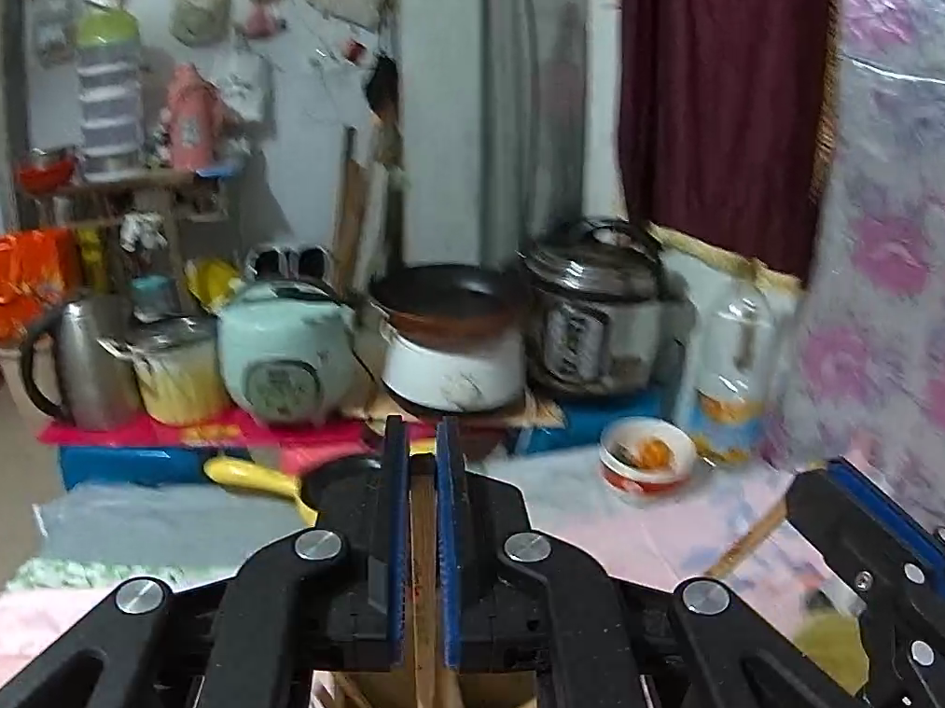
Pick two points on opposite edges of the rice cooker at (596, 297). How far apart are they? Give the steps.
Real span ≈ 29.5 cm
Edges: (593, 220), (600, 396)
Span in the image = √((600 - 593)² + (396 - 220)²) = 176 px
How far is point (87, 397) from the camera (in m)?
0.83
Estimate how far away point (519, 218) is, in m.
2.32
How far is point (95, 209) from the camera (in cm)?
185.1
